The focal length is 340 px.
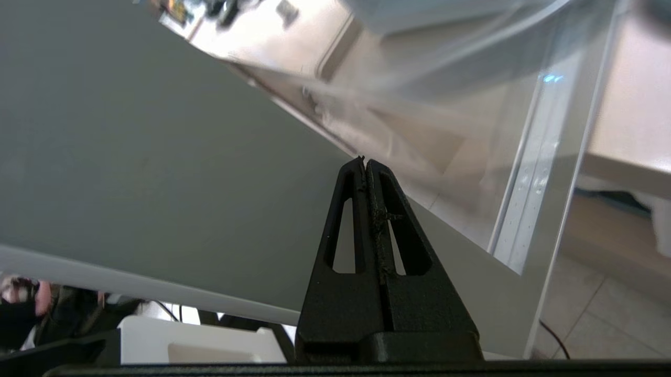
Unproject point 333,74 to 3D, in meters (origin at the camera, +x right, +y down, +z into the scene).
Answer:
(-0.007, -0.244, 0.721)

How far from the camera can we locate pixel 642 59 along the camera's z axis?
1.107 feet

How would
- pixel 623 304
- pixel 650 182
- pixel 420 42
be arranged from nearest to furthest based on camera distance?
1. pixel 650 182
2. pixel 420 42
3. pixel 623 304

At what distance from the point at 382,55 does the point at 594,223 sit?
57.7cm

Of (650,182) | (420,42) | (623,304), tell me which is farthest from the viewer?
(623,304)

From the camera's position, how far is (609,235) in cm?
70.4

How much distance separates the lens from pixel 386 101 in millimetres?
623

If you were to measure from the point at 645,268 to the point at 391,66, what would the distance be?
24.33 inches

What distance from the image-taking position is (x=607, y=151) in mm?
326

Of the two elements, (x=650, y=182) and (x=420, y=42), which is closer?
(x=650, y=182)

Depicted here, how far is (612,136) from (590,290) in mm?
915

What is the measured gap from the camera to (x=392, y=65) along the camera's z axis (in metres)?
0.63

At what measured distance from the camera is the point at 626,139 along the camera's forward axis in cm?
31.9

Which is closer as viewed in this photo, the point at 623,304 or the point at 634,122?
the point at 634,122

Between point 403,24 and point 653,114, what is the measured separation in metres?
0.38

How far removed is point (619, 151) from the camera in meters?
0.32

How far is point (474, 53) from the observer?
19.66 inches

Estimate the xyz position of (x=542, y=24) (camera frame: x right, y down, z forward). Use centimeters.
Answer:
(26.5, -21.2, 43.6)

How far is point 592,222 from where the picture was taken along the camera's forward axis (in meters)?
0.73

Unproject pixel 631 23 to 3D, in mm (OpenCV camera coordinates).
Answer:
(310, -175, 357)

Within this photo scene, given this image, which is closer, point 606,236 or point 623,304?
point 606,236

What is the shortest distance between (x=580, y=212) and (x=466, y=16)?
20.97 inches

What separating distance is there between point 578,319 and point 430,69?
0.93 metres
